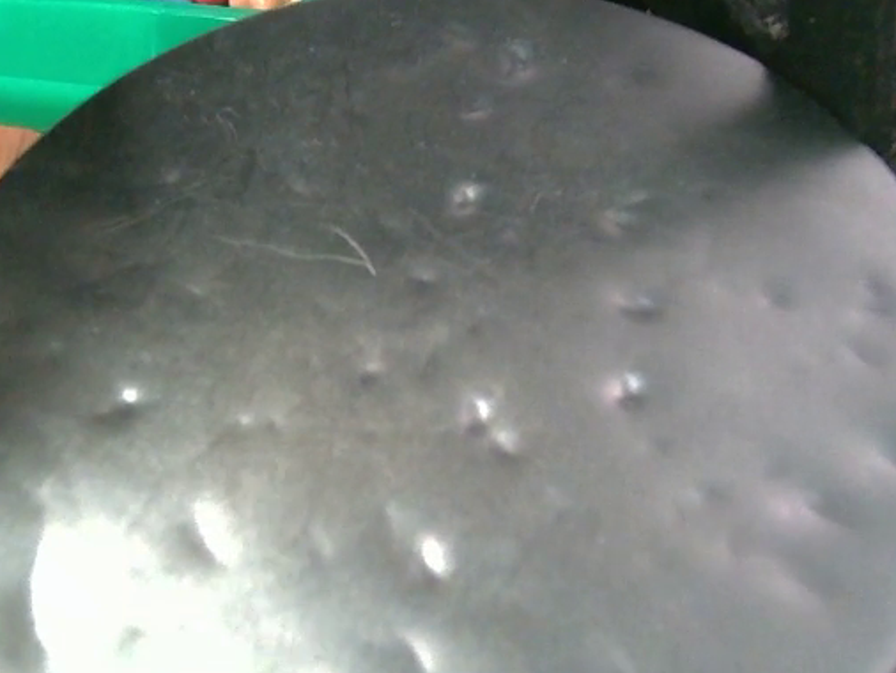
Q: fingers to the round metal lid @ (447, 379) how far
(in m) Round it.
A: 0.06 metres
